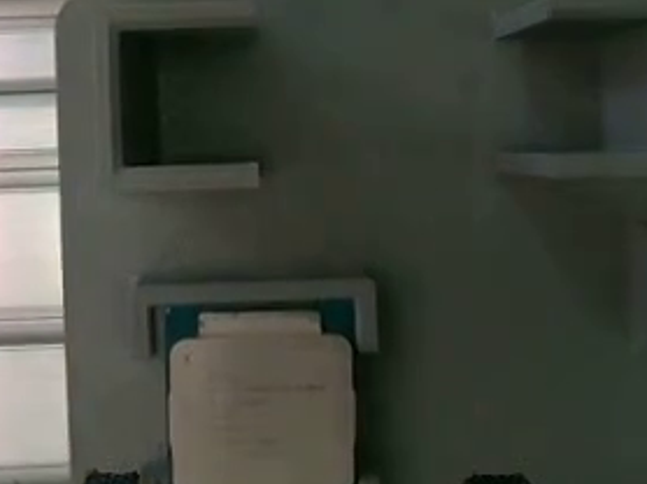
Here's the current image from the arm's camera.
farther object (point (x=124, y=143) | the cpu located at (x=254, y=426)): cpu located at (x=254, y=426)
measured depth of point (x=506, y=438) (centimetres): 24.1
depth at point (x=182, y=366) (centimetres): 21.5
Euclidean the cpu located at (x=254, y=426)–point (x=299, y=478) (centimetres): 1.6
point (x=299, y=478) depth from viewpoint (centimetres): 22.1
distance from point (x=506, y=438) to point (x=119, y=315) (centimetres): 10.2
